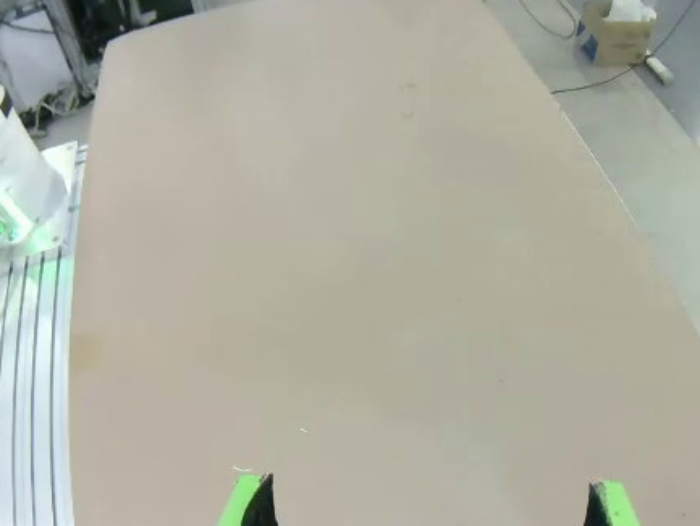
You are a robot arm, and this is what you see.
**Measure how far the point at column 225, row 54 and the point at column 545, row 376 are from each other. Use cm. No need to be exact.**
About 64 centimetres apart.

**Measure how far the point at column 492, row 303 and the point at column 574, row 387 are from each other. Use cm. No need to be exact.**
About 11 centimetres apart.

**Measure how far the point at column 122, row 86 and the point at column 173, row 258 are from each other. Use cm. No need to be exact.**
About 37 centimetres apart.

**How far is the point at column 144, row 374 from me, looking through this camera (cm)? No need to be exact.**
52 centimetres.

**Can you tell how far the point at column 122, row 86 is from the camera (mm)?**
It's roughly 803 millimetres from the lens.

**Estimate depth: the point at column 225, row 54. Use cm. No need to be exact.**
Looks like 82 centimetres.

